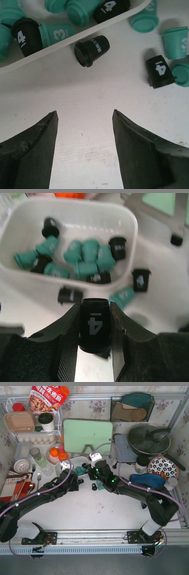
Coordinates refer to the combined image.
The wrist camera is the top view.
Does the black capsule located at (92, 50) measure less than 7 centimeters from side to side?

Yes

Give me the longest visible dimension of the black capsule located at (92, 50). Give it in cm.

4.8 centimeters

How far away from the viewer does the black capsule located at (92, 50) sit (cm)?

20.7 centimeters

